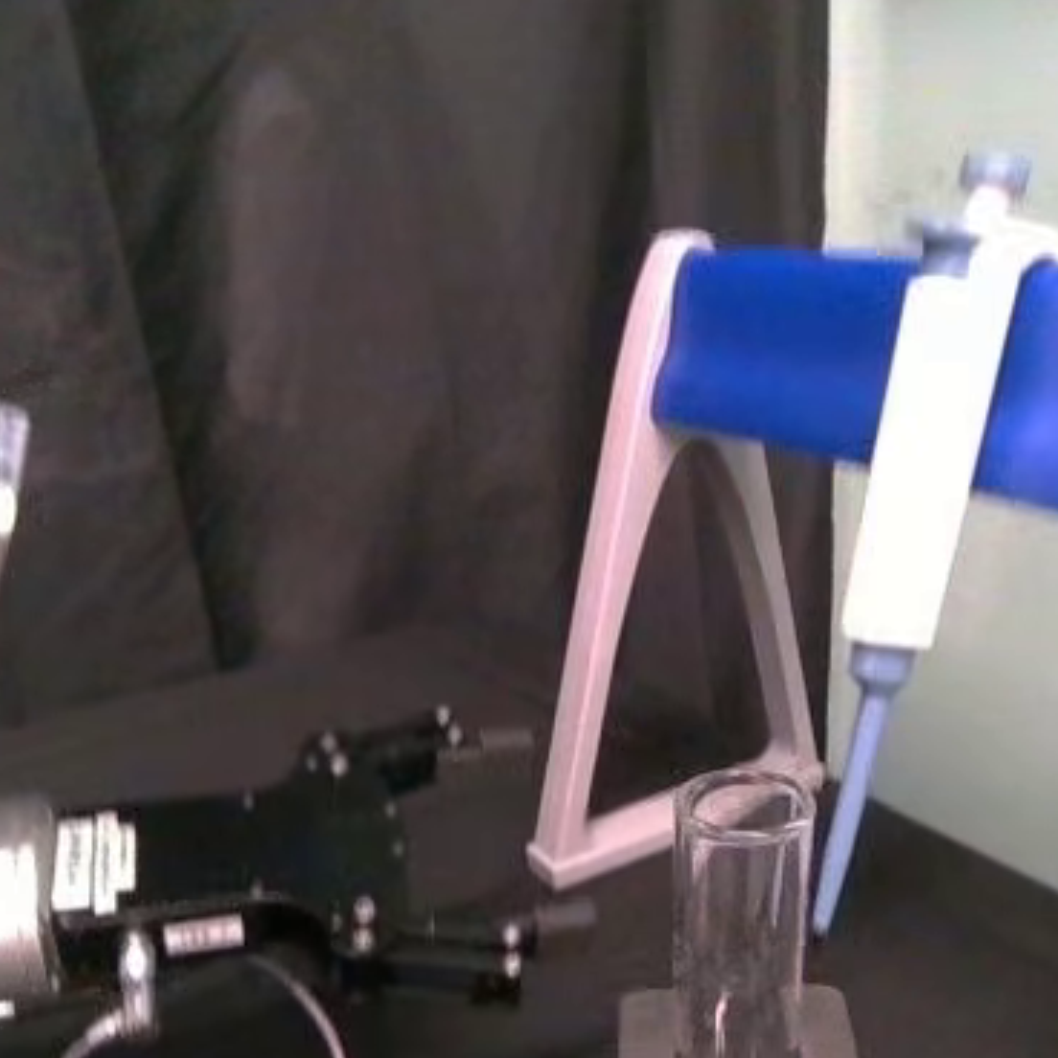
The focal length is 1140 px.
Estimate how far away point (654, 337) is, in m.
0.450
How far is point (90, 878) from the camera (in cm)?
30.9
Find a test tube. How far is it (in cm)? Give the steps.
Position in the image: (746, 820)
Endpoints: (679, 1011), (797, 1012)
Apparent size = √((797 - 679)² + (1012 - 1011)²) = 118 px
Actual size ≈ 1.5 cm
Depth = focal length × actual size / apparent size = 1140 × 1.5 / 118 = 14.5 cm
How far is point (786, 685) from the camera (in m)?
0.561
